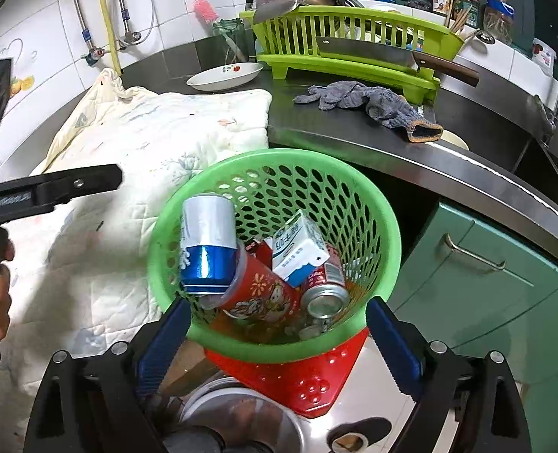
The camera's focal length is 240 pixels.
Q1. closer one? the point at (446, 124) / the dark counter seen at (355, 134)
A1. The dark counter seen at (355, 134) is the nearer one.

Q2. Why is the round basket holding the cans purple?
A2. It isn't purple; it's green.

Q3. Is it the blue can seen at (208, 242) or the green basket seen at (277, 165) that's closer to the camera?
A3. That's the blue can.

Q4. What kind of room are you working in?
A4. It looks like a kitchen, with a dark counter, green cabinets and a dish rack.

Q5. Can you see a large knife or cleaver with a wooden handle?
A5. Yes, on the green rack.

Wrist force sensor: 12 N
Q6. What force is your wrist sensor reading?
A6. 12 N.

Q7. Is the point at (118, 256) less than 0.5 m away from where the picture was taken? Answer yes or no.
A7. Yes.

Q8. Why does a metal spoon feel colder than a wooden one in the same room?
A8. Metal conducts heat away from your hand faster than wood does, so it feels colder at the same temperature.

Q9. how far between the blue can seen at (208, 242) and the green basket seen at (277, 165)
A9. 0.152 m or so.

